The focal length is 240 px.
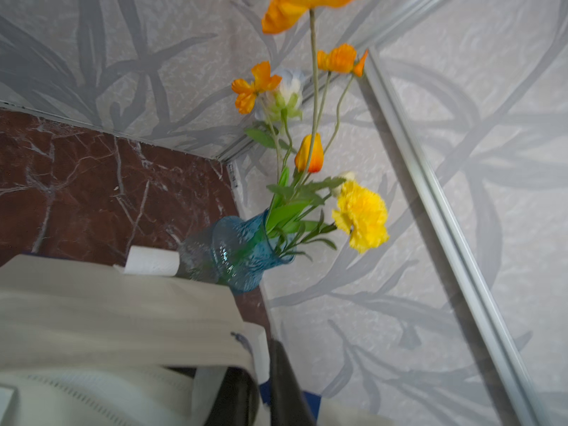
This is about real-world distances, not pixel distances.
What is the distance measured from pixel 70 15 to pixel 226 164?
39.2 centimetres

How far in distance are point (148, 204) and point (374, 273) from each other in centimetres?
44.5

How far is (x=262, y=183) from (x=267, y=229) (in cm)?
28.5

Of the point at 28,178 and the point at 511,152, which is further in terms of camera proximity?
the point at 511,152

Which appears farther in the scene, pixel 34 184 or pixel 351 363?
pixel 351 363

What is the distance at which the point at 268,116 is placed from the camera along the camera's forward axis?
1.173ft

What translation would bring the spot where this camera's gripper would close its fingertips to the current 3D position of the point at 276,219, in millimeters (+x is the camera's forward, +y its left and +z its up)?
(239, 3, 43)

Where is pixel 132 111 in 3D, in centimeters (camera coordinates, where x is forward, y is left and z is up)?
(42.2, 28.6, 17.8)

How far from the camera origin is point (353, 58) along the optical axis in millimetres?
266

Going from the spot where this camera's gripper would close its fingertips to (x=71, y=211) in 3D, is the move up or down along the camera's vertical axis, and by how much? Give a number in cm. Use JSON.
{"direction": "up", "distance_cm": 5.3}

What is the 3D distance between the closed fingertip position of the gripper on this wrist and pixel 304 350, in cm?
53.4

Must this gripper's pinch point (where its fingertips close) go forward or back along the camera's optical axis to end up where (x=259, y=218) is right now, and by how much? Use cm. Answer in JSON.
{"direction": "forward", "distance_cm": 26.0}

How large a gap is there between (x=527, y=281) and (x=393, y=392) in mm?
282

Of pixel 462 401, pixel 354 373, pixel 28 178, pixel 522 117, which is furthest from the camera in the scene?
pixel 354 373

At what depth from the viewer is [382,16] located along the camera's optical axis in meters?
0.449

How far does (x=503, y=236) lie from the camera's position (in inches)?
15.98

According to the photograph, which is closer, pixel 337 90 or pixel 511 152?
pixel 511 152

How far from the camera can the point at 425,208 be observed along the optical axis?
1.379ft

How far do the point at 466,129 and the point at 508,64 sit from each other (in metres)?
0.093

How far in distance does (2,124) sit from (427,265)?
0.666 metres

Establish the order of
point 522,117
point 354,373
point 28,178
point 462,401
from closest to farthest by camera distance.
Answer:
point 28,178 → point 522,117 → point 462,401 → point 354,373

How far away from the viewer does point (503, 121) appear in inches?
15.92

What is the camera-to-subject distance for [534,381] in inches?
15.34

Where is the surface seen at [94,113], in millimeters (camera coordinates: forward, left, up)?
(393, 340, 165)

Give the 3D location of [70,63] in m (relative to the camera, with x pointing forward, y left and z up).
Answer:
(0.311, 0.306, 0.199)

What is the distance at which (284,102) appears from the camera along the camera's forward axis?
0.359m

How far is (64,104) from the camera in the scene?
356 millimetres
